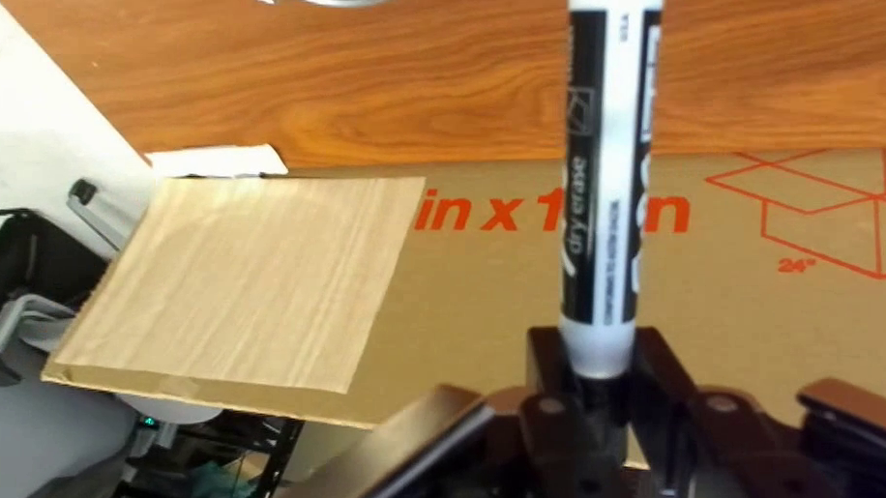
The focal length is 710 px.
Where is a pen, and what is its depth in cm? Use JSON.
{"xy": [605, 168], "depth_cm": 13.6}
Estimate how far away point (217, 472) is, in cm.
221.6
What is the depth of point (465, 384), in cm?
34.3
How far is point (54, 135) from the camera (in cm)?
191.0
